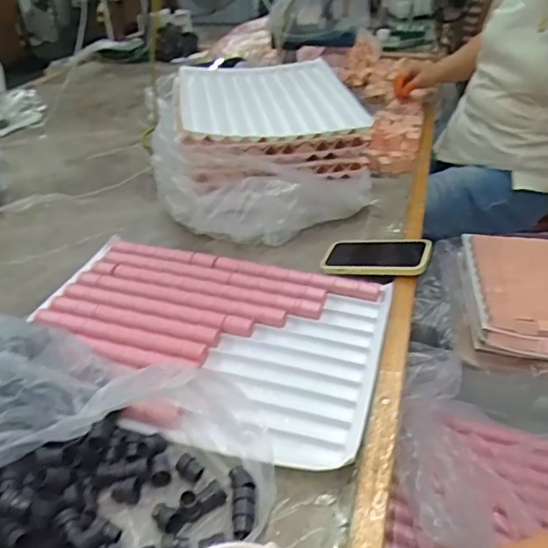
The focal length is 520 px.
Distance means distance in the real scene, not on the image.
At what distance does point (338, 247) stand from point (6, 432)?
1.802 feet

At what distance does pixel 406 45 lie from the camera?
2.024 metres

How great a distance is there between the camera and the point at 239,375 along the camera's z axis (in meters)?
0.596

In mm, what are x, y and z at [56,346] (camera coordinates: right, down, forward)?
(-212, 71, 509)

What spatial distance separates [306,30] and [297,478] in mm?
1096

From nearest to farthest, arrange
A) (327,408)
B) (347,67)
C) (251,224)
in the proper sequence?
(327,408), (251,224), (347,67)

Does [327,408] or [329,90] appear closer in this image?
[327,408]

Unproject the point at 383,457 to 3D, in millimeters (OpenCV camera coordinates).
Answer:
(105, 175, 498)

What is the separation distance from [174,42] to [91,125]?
1.771 feet

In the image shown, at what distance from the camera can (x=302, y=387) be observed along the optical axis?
581mm

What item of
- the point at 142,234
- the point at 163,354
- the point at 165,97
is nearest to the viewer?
the point at 163,354

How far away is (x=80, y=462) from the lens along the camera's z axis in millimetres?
486

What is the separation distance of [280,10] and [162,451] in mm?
1081

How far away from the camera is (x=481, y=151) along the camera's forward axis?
124.4cm

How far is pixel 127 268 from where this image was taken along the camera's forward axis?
2.496 feet

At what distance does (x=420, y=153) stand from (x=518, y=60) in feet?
0.937

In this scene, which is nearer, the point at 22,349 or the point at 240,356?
the point at 22,349

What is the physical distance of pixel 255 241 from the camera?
2.763 feet

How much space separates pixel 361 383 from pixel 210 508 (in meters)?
0.211

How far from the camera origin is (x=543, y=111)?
1136mm

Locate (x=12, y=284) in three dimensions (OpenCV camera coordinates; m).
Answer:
(-0.392, 0.015, 0.782)

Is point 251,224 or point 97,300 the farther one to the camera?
point 251,224

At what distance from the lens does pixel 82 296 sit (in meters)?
0.706
